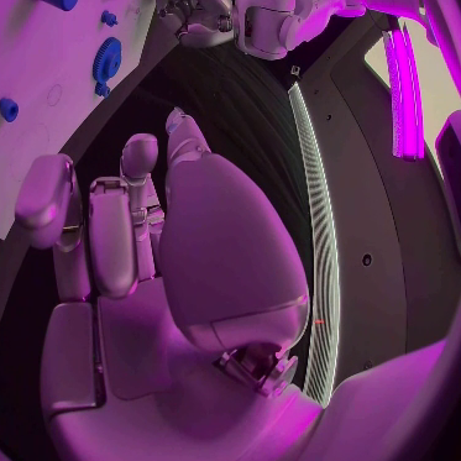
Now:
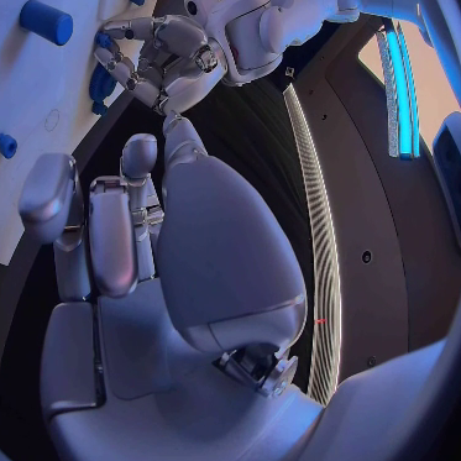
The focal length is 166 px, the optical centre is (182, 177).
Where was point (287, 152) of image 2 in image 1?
[290, 151]
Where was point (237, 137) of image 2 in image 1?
[241, 132]
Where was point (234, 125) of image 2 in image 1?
[238, 120]
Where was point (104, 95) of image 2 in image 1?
[107, 76]
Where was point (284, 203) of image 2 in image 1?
[286, 201]
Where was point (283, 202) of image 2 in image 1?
[285, 200]
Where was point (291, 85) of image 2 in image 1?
[296, 84]
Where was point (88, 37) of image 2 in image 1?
[94, 14]
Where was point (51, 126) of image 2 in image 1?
[53, 100]
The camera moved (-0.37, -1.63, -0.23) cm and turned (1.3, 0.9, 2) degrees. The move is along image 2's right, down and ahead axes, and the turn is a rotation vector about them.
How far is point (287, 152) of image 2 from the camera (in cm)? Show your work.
Match in image 1: (290, 151)
Lens distortion: too large to triangulate
Estimated depth ≈ 172.8 cm
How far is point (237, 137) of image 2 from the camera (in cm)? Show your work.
Match in image 1: (241, 132)
Lens distortion: too large to triangulate
Estimated depth ≈ 123.8 cm
